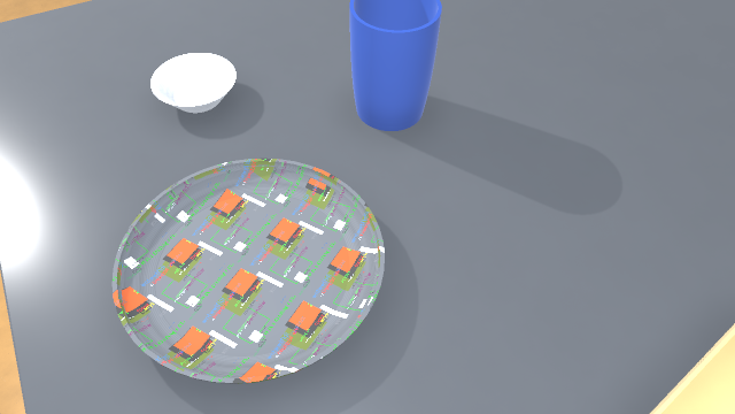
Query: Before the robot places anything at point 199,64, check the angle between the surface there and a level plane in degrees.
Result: 53°
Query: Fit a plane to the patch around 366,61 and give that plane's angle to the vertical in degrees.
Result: 1°
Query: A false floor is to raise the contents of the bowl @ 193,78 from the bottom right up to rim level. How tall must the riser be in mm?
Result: 22 millimetres
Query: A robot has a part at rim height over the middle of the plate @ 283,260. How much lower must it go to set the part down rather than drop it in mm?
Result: 18 millimetres
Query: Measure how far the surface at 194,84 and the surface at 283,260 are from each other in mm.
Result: 262 millimetres
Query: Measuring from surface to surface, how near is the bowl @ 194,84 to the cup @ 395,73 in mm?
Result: 125 millimetres
